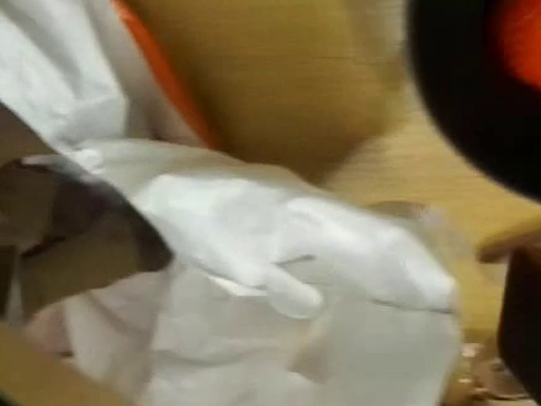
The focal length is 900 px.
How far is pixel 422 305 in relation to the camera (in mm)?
326

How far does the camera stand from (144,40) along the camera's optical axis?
0.337 m

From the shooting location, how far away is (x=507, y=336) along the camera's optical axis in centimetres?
17.3

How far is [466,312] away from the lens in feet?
1.549

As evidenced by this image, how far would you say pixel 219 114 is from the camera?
0.394 meters

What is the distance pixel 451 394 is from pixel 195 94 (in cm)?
22.2

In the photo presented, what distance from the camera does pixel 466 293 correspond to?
1.519 ft

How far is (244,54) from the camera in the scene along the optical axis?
375mm

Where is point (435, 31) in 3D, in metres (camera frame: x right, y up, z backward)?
(0.055, 0.059, -0.322)

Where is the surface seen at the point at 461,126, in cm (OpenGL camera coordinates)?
(6.3, 2.7, -32.7)

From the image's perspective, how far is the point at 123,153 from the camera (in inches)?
12.37

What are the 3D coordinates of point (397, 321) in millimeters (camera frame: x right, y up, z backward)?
(42, -40, -327)

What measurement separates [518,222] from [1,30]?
246 millimetres

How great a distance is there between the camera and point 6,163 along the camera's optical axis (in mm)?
348
